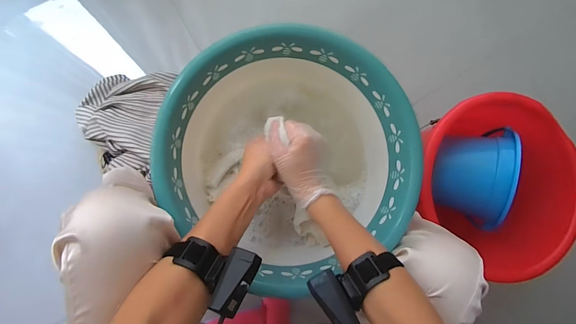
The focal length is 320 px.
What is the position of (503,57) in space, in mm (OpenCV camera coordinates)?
(1357, -656, 2036)

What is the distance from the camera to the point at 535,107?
60.9cm

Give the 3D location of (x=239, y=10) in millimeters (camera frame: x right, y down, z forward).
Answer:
(-225, -703, 1502)

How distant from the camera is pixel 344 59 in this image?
1.583 ft

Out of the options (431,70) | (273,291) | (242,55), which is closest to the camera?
(273,291)

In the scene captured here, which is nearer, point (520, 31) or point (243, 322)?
point (243, 322)

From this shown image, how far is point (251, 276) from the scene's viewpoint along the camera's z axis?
0.358 meters

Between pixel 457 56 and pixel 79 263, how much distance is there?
95.54 inches

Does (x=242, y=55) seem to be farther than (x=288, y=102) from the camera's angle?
No

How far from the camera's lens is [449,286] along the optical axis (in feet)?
1.214

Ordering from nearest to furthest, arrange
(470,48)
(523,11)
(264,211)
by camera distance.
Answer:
1. (264,211)
2. (523,11)
3. (470,48)

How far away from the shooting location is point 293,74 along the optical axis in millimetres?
532

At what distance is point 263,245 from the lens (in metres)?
0.531

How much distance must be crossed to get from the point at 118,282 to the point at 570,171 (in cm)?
76.5

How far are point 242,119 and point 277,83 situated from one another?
3.26 inches

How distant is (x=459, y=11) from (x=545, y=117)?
5.582ft

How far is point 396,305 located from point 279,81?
14.37 inches

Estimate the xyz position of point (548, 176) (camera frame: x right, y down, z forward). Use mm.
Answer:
(511, 29, 635)

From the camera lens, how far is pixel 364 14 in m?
2.062

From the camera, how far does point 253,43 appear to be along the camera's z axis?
1.502 ft

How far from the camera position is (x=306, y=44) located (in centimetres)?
47.6

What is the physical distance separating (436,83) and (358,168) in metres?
2.107

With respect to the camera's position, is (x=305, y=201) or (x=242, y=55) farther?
(x=242, y=55)
